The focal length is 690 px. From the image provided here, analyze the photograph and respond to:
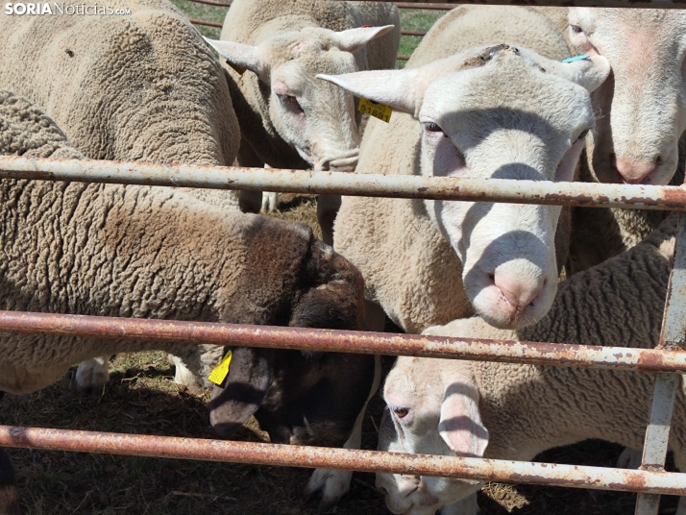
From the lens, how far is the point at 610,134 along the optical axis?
2738mm

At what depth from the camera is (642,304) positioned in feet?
8.29

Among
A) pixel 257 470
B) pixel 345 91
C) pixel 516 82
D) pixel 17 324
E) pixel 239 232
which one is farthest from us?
pixel 345 91

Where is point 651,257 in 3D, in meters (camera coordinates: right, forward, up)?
(1.17, 2.61, 0.00)

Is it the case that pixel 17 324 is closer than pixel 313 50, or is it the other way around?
pixel 17 324

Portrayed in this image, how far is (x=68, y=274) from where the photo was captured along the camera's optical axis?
2.56 meters

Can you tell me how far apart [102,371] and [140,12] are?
209 centimetres

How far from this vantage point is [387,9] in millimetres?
6012

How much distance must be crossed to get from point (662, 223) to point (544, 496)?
1.37 meters

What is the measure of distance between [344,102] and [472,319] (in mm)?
2147

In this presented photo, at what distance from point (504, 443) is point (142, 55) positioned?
273cm

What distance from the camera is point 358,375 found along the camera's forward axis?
2896 mm

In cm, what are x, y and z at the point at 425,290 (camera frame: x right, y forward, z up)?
(35, 296, -14)

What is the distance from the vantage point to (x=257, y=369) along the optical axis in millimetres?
2477

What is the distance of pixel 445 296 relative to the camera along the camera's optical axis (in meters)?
2.97

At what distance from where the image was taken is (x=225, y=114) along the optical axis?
4129mm

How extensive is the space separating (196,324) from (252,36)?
3800mm

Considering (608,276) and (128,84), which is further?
(128,84)

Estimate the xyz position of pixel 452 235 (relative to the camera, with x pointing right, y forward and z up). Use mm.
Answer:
(374, 2355, 74)

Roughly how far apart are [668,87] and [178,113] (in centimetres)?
235

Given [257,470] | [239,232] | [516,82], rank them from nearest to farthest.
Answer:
[516,82], [239,232], [257,470]

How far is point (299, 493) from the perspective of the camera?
3221 mm

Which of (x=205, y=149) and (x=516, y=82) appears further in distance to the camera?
(x=205, y=149)
